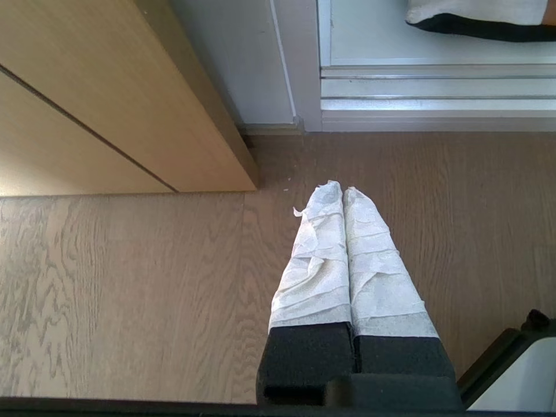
How much distance separates the camera from the spot at (207, 85)?
[A] 95.3 centimeters
[B] 28.5 centimeters
[C] 42.6 centimeters
[D] 63.7 centimeters
Answer: C
Check whether the distance from the camera to the spot at (126, 186) exceeds 50 centimeters.
[A] Yes
[B] No
Answer: A
please estimate depth for the spot at (110, 59)
[A] 33.1 centimeters
[B] 17.3 centimeters
[C] 63.4 centimeters
Answer: A
